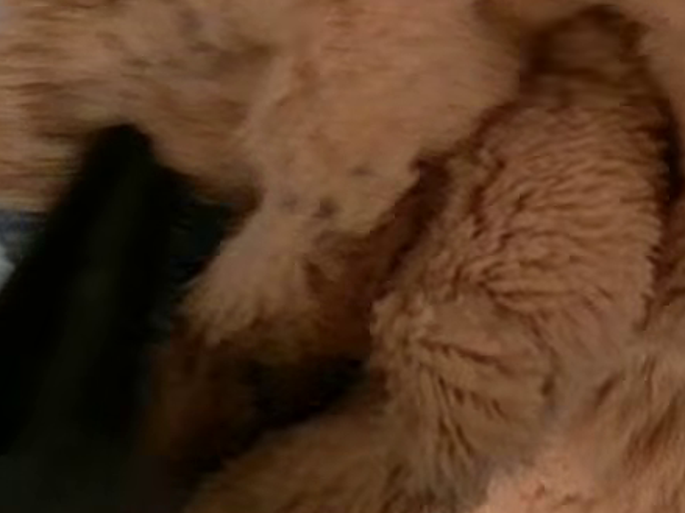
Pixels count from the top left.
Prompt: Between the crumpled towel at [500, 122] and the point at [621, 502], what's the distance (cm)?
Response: 5.3 centimetres

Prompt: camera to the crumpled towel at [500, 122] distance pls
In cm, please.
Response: 9.1 centimetres

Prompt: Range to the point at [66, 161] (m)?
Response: 0.114 metres

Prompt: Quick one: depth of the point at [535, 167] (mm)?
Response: 89 millimetres

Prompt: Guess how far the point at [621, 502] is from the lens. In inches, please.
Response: 4.7 inches

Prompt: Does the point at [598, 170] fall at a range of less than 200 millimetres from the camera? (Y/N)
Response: Y

